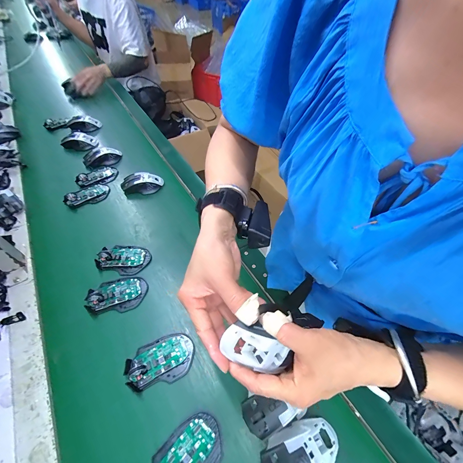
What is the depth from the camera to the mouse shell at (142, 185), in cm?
67.8
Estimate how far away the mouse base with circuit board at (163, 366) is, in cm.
40.6
